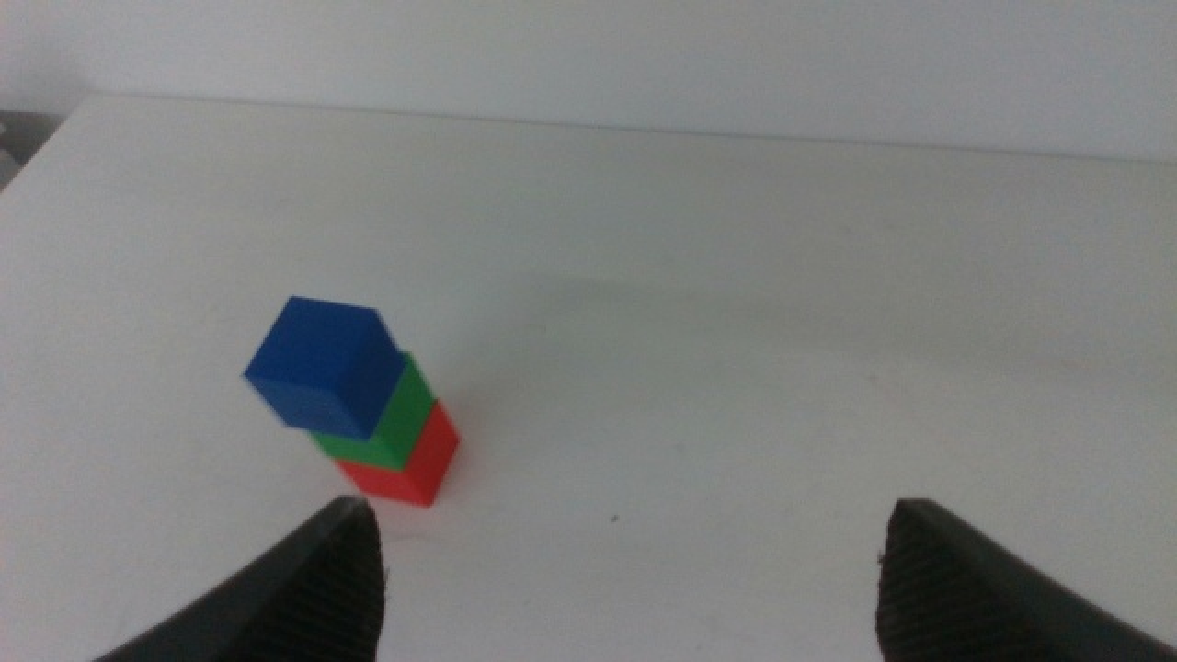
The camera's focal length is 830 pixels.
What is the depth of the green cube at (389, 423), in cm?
45.8
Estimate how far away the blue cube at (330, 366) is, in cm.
40.9
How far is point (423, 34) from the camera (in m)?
0.703
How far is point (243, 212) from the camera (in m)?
0.699
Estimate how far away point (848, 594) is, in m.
0.453
